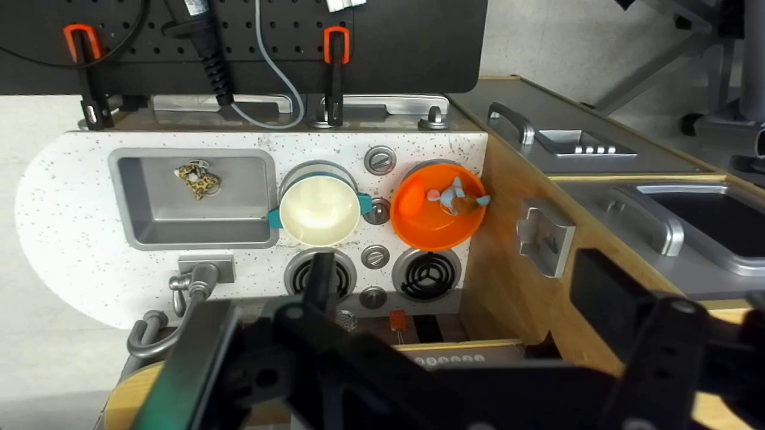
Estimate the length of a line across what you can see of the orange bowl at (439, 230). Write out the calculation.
True size: about 14.2 cm
Edge pixels: (438, 164), (438, 251)
Size in pixels = 251 - 164 = 87 px
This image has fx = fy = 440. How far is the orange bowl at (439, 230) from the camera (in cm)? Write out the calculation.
Distance = focal length * true size / size in pixels = 440 * 14.2 / 87 = 71.8 cm
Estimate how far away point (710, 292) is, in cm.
38.6
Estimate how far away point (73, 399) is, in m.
1.57
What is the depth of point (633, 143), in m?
0.68
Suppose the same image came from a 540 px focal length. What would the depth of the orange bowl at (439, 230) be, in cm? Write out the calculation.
Distance = focal length * true size / size in pixels = 540 * 14.2 / 87 = 88.1 cm
